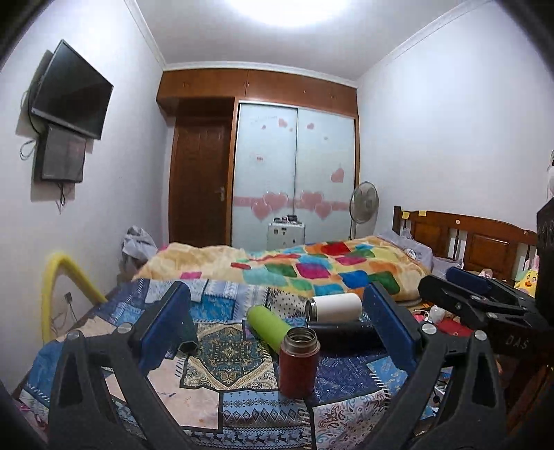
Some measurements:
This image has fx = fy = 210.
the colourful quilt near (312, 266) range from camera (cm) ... 106.5
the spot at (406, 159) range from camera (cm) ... 161.6
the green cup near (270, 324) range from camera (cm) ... 42.4
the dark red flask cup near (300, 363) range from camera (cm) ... 25.2
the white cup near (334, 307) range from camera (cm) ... 48.6
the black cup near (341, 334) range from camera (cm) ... 38.7
